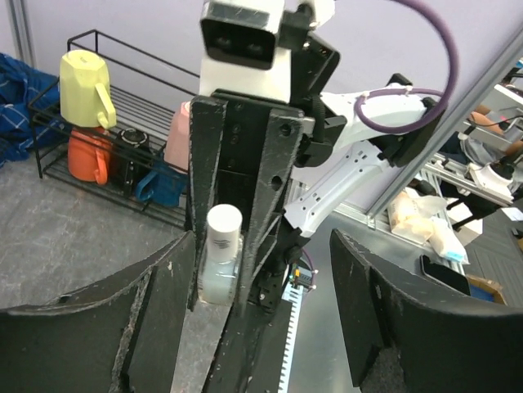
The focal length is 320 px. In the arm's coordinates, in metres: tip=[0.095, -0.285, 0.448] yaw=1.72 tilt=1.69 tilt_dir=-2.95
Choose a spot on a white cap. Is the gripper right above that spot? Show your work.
White cap: pixel (224, 217)
Spot straight below the gripper: (238, 285)
Error right in the image: about -0.019 m
Error up in the image: about 0.009 m
Image right, in the arm's axes = (cos(yaw), sin(yaw)) = (cos(1.72), sin(1.72)) = (-0.149, 0.989)
Image up, in the arm's axes = (-sin(yaw), cos(yaw)) = (-0.989, -0.149)
Move = error right * image right + error up * image up = -0.019 * (-0.149, 0.989) + 0.009 * (-0.989, -0.149) = (-0.006, -0.020) m
Goal = tip + move = (0.095, -0.285) + (-0.006, -0.020) = (0.089, -0.305) m
Length of the move = sqrt((-0.006)^2 + (-0.020)^2) = 0.021 m
Lined up (within 0.02 m)? 0.021 >= 0.02, so no
